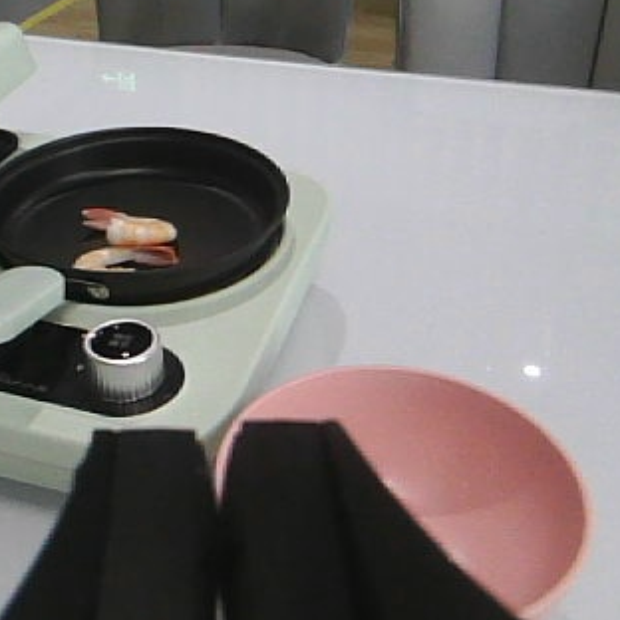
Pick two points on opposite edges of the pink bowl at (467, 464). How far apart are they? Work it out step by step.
True size: about 12.8 cm
Edge pixels: (258, 398), (587, 539)
Size in pixels = sqrt((587 - 258)^2 + (539 - 398)^2) = 358 px
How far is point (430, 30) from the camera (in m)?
1.218
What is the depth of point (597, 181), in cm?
68.9
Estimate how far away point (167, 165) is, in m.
0.580
